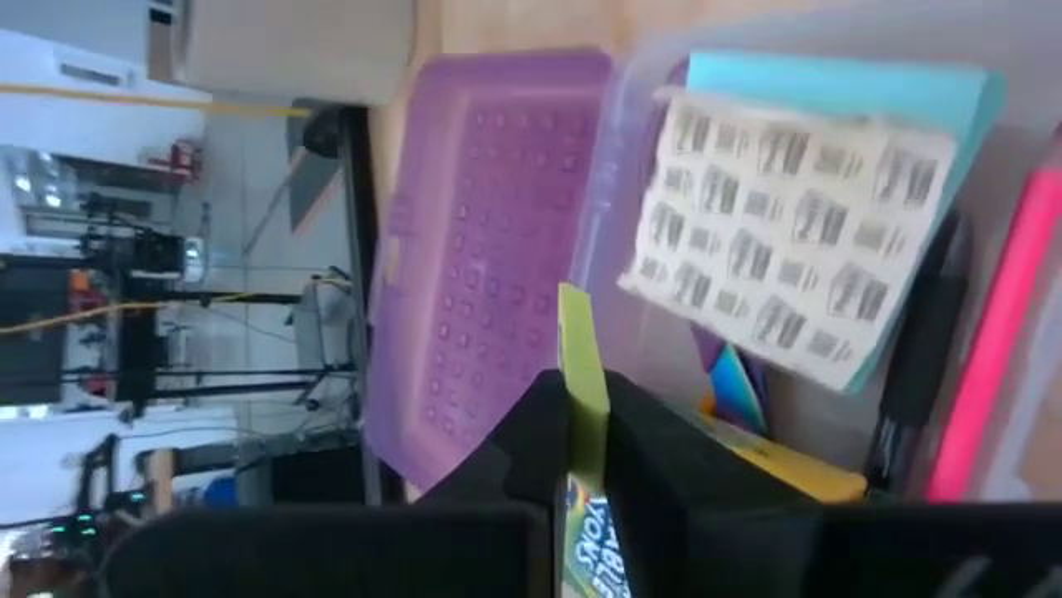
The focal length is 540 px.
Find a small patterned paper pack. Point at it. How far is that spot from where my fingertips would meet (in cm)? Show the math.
Where the fingertips would meet: at (584, 397), depth ≈ 11.0 cm
Small patterned paper pack: at (790, 206), depth ≈ 13.8 cm
Ahead = object depth - fingertip depth = 13.8 - 11.0 = 2.8 cm
Right of the fingertips ≈ 5.6 cm
Down from the fingertips ≈ -4.4 cm
Total distance = √(ahead² + right² + down²) = √(2.8² + 5.6² + (-4.4)²) = 7.7 cm
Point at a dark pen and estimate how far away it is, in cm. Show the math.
Pixel: (941, 279)
Edges: (882, 489), (960, 215)
Span in the image = √((960 - 882)² + (489 - 215)²) = 285 px
Real span ≈ 7.3 cm
Depth = focal length · real span / span in the image = 540 · 7.3 / 285 = 13.8 cm
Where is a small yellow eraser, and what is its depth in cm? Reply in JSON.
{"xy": [581, 357], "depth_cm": 10.3}
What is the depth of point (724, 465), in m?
0.067
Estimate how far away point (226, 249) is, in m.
4.320
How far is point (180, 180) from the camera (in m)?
4.244
